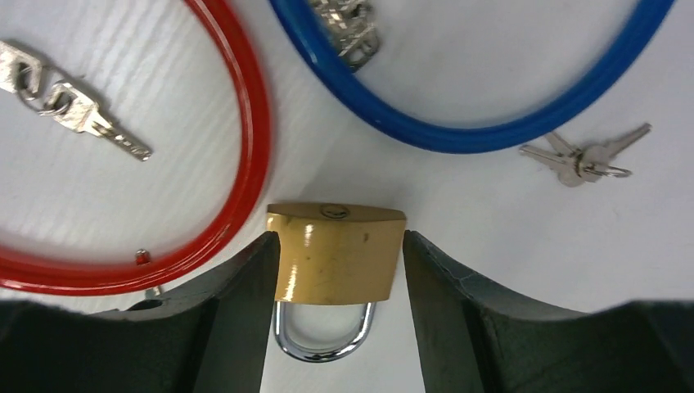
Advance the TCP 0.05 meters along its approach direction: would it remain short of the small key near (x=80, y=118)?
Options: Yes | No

No

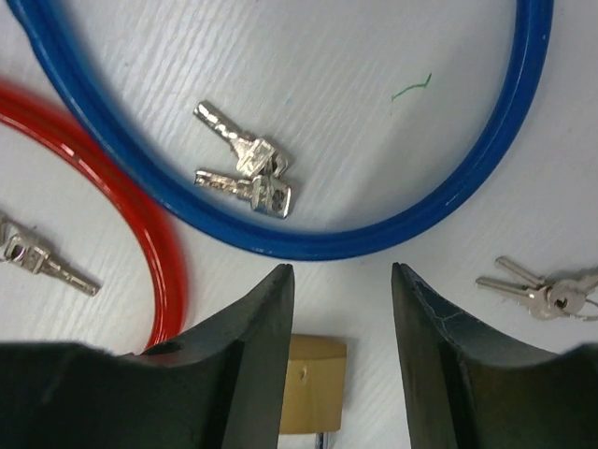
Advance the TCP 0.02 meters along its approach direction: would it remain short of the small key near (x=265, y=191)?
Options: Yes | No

Yes

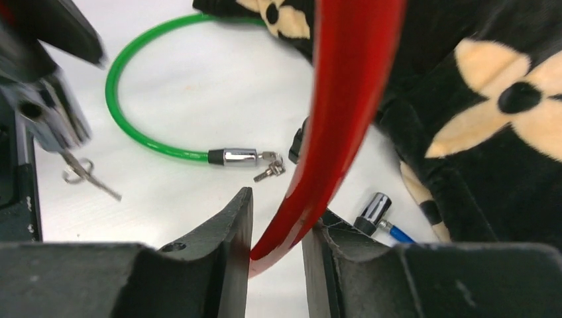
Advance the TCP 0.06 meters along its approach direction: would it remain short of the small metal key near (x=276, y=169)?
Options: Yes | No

Yes

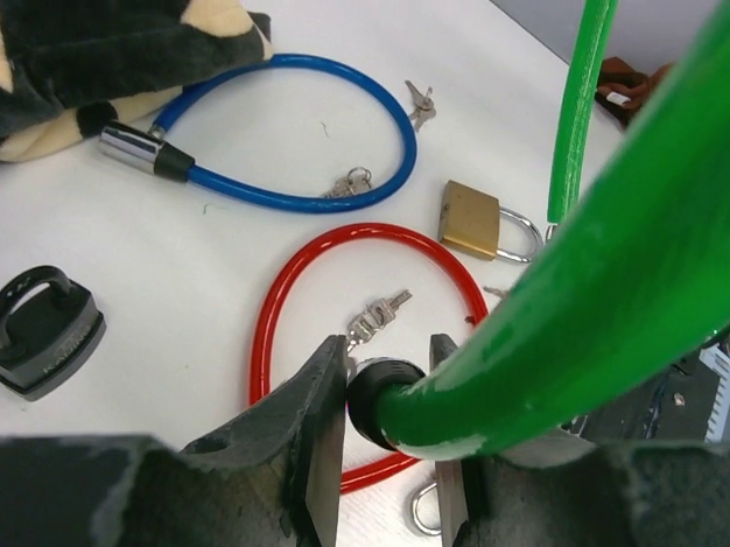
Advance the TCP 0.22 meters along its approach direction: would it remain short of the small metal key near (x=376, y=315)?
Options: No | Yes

No

